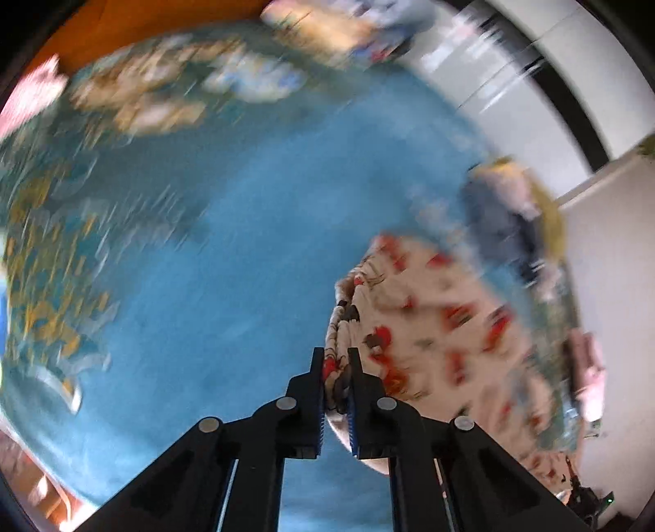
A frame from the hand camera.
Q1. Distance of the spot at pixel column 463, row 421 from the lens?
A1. 6.2 cm

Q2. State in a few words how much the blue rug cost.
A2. Can't tell from the photo.

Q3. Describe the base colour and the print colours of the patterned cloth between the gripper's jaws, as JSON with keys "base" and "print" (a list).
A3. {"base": "cream", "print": ["red", "black"]}

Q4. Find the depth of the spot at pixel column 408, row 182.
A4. 39.9 cm

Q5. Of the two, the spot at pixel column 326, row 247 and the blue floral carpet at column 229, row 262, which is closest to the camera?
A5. The blue floral carpet at column 229, row 262

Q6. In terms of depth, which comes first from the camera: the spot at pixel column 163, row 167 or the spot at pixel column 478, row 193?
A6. The spot at pixel column 163, row 167

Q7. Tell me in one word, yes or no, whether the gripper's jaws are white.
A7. No

